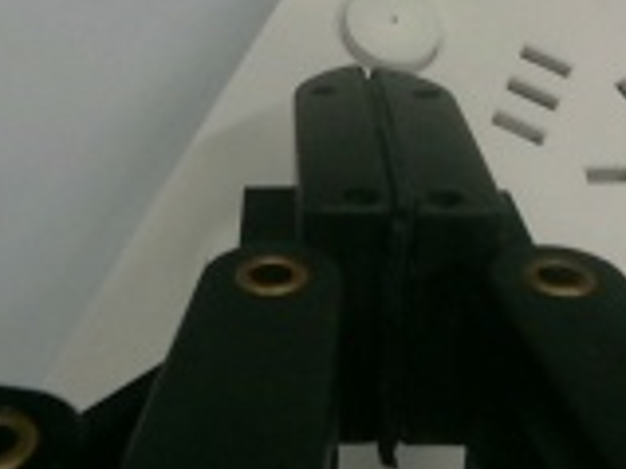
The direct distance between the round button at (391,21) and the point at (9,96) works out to 6.8 cm.
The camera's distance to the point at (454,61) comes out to 12.6 cm.
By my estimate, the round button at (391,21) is 12.5 cm from the camera.
